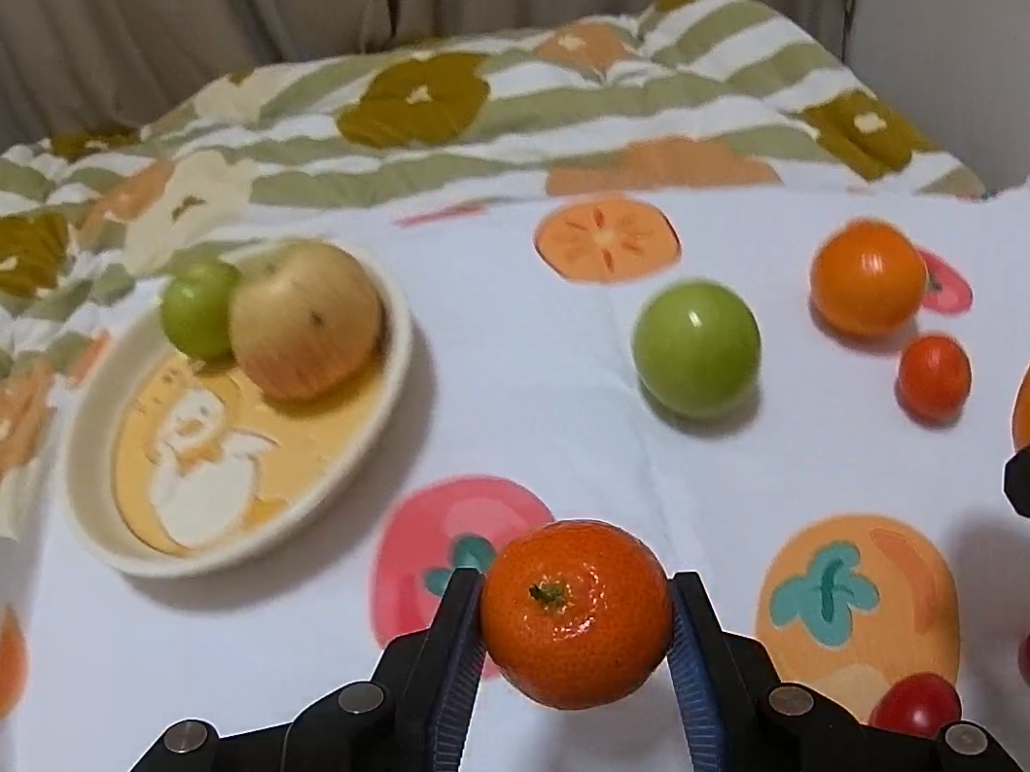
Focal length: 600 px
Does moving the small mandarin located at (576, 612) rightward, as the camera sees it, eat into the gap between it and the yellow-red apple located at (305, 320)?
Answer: no
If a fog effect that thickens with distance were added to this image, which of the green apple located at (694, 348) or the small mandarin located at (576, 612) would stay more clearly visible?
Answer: the small mandarin
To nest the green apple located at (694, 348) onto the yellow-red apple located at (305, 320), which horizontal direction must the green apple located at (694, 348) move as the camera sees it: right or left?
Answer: left
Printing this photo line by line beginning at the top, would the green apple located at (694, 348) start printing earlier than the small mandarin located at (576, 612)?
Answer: yes
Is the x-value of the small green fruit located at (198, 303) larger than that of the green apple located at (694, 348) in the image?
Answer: no
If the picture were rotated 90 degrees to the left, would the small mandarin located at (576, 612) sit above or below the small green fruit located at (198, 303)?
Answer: above
